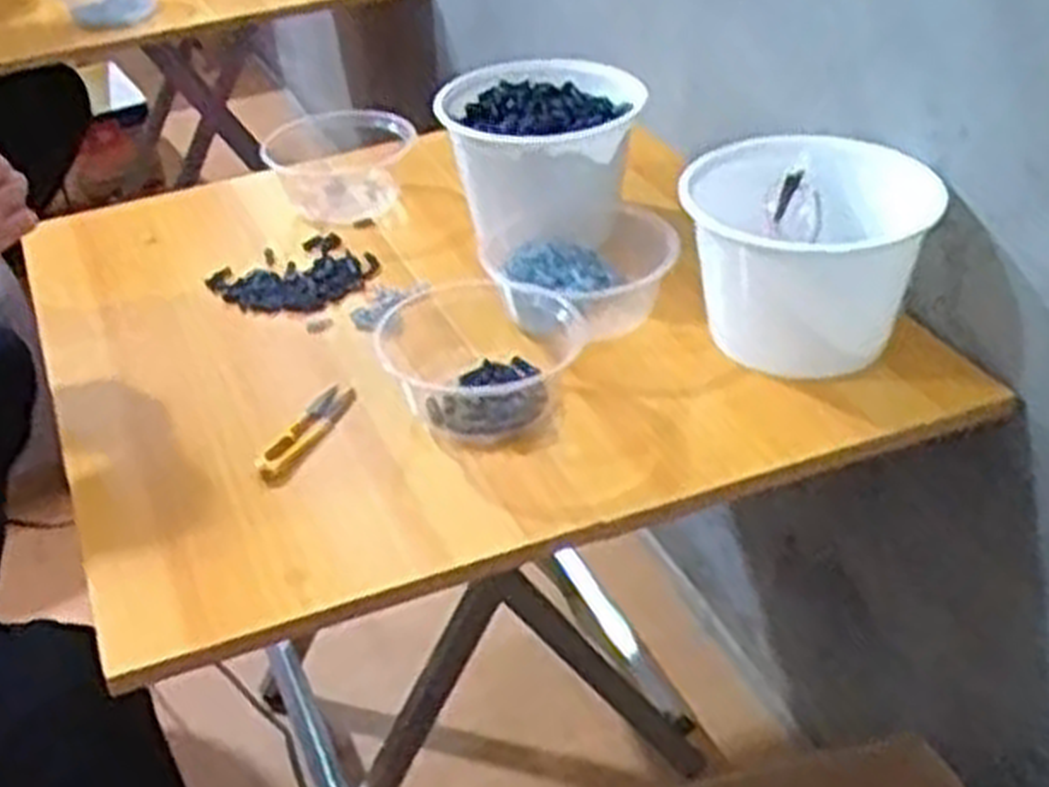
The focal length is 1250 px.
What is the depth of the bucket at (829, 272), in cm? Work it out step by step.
Edge pixels: (680, 205), (948, 205)
Real size ≈ 19.2 cm
Apparent size = 948 − 680 = 268 px
Depth = focal length × real size ÷ apparent size = 1250 × 19.2 ÷ 268 = 89.6 cm
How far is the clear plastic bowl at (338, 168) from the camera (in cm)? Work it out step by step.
Edge pixels: (261, 142), (414, 142)
Real size ≈ 14.4 cm
Apparent size = 414 − 261 = 153 px
Depth = focal length × real size ÷ apparent size = 1250 × 14.4 ÷ 153 = 117.6 cm
